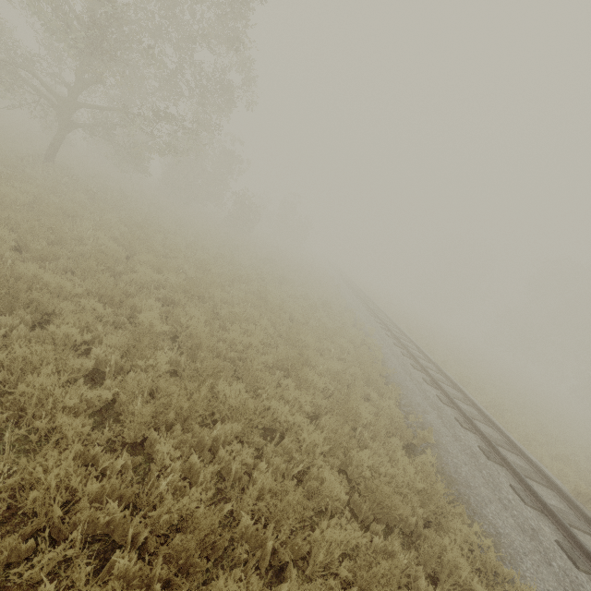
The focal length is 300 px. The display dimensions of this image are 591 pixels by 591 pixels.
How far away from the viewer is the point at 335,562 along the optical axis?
132 inches

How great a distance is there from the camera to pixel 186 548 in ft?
9.39

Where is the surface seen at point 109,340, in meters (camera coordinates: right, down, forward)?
(-3.24, 0.78, 5.14)

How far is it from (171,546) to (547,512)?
7.63 meters

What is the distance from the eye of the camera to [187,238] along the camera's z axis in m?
14.8

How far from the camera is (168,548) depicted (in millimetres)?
2861

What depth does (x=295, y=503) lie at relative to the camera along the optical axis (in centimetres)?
368

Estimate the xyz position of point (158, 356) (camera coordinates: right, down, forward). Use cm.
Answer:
(-235, 105, 506)

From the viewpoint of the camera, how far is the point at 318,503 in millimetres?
4398

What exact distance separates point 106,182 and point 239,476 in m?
17.8

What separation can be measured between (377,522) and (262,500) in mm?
2133

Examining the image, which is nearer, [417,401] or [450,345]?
[417,401]

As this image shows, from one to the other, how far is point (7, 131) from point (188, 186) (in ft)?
37.9

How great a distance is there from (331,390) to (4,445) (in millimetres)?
6075

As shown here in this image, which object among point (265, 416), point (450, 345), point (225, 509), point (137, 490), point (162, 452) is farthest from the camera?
point (450, 345)

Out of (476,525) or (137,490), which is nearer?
(137,490)

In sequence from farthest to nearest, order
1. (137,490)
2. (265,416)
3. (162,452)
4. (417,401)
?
(417,401) > (265,416) > (162,452) > (137,490)

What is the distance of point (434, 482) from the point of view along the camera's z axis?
5.71 m

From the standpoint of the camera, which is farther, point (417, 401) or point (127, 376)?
point (417, 401)

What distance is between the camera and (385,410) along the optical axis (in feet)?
26.2

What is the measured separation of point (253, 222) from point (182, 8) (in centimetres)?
1707
